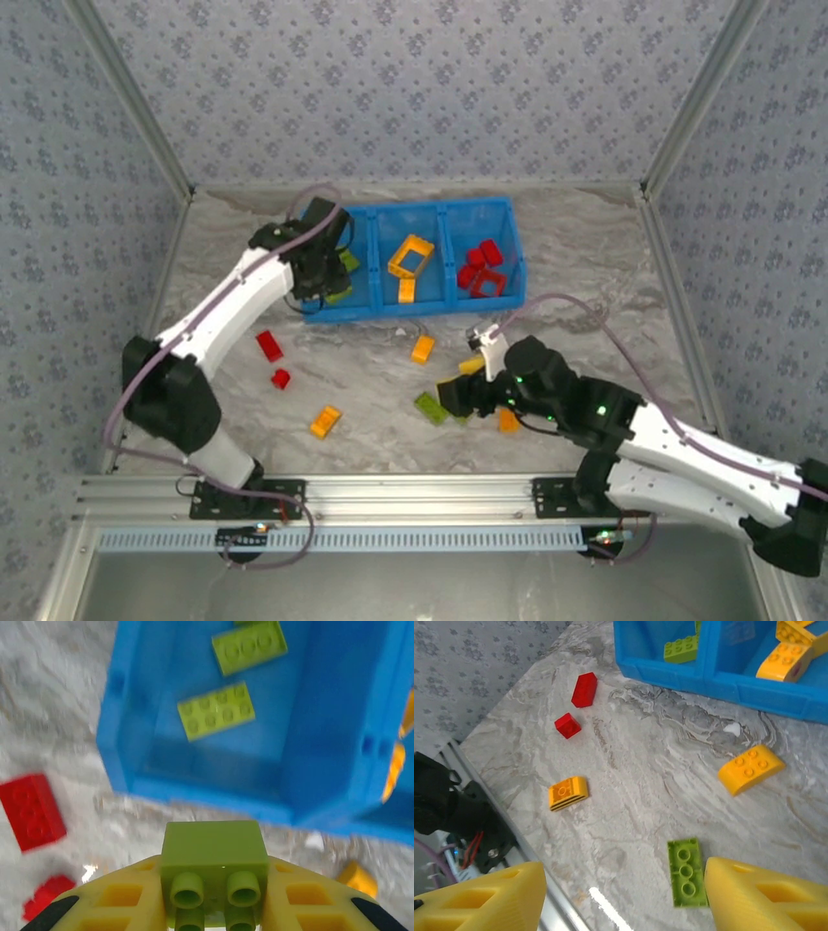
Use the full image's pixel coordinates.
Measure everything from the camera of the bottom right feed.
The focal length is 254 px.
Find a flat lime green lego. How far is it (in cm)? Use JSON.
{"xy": [687, 871], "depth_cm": 24.8}
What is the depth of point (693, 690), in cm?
33.5
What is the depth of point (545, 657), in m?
0.616
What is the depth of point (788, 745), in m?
0.279
